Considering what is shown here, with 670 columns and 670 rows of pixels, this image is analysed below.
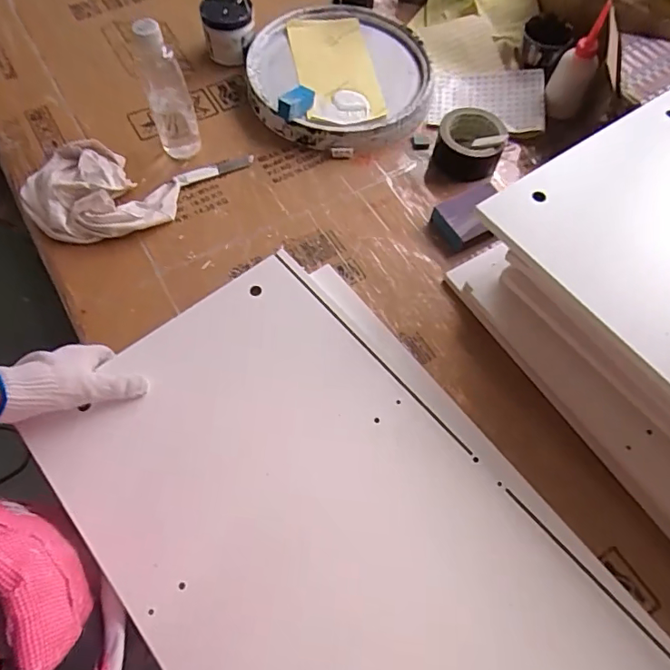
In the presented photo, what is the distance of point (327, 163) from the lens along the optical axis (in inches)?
29.04

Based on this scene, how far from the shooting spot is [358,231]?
698 millimetres

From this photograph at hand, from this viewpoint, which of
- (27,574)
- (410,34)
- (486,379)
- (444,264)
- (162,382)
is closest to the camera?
(27,574)

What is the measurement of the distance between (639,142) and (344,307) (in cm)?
37.8

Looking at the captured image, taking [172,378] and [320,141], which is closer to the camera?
[172,378]

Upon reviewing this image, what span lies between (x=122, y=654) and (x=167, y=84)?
637 mm

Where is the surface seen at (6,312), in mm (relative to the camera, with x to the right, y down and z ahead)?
(-957, -65, 1499)

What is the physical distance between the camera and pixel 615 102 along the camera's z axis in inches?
26.07

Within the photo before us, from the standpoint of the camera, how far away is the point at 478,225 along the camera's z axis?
66.4 centimetres

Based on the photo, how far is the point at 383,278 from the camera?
0.675 metres

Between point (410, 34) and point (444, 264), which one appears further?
point (410, 34)

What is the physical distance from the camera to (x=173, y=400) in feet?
1.833

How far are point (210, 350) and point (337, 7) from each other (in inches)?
22.86

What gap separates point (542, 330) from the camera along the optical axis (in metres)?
0.588

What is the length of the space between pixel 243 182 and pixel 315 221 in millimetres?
120

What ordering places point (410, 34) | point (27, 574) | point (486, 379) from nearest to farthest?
1. point (27, 574)
2. point (486, 379)
3. point (410, 34)

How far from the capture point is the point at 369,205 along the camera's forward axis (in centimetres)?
71.9

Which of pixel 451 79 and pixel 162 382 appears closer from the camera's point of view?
pixel 162 382

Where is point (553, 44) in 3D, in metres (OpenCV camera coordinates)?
(0.320, -0.426, 0.753)

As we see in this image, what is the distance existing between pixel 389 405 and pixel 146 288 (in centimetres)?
33.2

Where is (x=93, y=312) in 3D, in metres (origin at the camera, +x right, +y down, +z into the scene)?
(-0.288, -0.027, 0.615)

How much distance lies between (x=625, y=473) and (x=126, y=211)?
2.212 ft

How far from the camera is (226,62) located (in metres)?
0.787
